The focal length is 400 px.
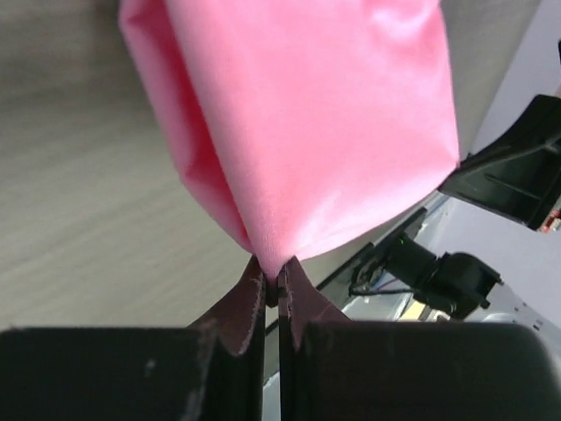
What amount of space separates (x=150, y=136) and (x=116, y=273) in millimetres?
80

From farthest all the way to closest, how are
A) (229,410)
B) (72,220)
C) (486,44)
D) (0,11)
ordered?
(486,44), (72,220), (0,11), (229,410)

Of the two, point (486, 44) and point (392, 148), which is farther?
point (486, 44)

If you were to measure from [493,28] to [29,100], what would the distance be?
51.3 centimetres

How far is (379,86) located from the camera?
0.732ft

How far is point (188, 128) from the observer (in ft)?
0.50

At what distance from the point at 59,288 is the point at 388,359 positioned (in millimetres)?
199

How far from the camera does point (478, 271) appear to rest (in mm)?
539

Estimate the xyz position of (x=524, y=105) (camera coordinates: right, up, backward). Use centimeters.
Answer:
(42.2, 18.1, -67.9)

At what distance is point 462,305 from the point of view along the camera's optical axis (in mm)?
525

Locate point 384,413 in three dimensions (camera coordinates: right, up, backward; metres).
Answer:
(0.008, -0.015, -0.030)

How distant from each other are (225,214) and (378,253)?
447 mm

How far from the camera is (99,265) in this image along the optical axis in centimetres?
20.4

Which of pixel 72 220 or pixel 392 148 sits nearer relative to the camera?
pixel 72 220

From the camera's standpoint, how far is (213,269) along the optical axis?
0.942ft

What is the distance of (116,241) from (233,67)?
0.11 metres

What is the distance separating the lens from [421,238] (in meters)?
0.78

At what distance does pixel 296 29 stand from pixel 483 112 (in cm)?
58.2

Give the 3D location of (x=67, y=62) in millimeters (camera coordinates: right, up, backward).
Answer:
(-76, 53, -142)

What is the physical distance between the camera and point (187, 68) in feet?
0.46

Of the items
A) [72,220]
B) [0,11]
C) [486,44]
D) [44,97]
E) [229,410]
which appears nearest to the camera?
[229,410]

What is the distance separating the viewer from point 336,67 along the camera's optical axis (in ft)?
0.66

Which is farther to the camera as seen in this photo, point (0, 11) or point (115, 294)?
point (115, 294)
